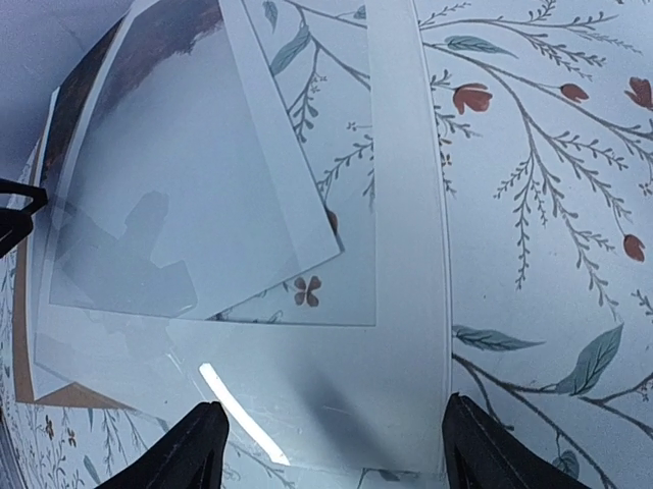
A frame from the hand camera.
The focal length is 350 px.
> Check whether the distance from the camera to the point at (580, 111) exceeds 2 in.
yep
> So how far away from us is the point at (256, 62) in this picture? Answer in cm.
roughly 16.9 cm
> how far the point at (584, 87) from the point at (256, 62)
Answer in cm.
roughly 15.8 cm
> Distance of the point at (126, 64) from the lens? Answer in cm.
roughly 24.9 cm
